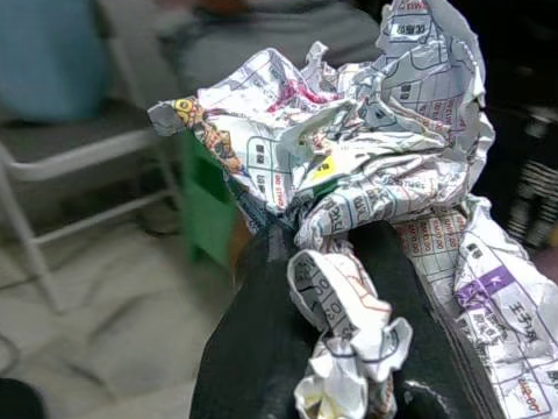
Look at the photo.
Q: What's the camera's distance to pixel (260, 203)? (Unit: cm) No need to be exact. Answer in JSON.
A: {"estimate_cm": 8}
Q: Compute the depth of pixel (274, 54) in camera coordinates. (Unit: cm) No need to be exact. Answer in JSON.
A: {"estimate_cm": 12}
Q: does pixel (390, 342) sit closer to the lens than pixel (467, 222) does
Answer in JSON.
A: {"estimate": true}
Q: Tell me if pixel (263, 28) is nearer to the camera than 67 cm. Answer in JSON.
A: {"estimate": false}
